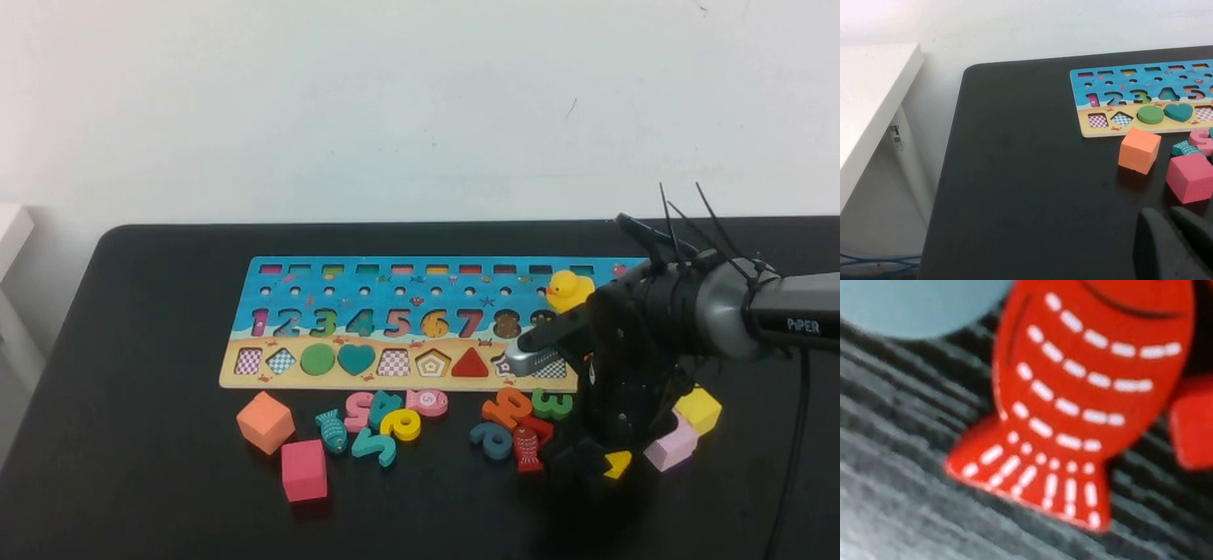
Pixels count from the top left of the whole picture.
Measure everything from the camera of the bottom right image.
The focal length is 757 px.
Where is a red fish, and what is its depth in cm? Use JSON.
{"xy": [1081, 367], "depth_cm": 9.4}
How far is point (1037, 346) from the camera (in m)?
0.093
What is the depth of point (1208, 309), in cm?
10.4
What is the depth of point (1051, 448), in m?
0.097
